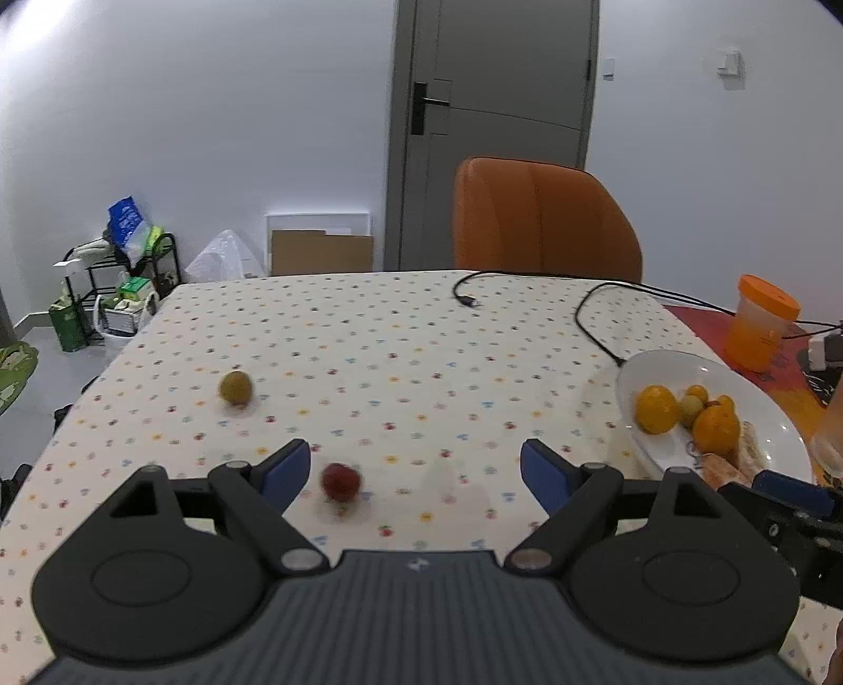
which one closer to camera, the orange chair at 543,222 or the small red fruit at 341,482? The closer one is the small red fruit.
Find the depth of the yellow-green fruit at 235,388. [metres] Roughly 0.280 m.
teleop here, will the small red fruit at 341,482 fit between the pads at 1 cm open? No.
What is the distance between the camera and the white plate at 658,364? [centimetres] Close to 31.5 cm.
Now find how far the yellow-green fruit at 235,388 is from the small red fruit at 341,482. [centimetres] It comes to 12.6 cm.
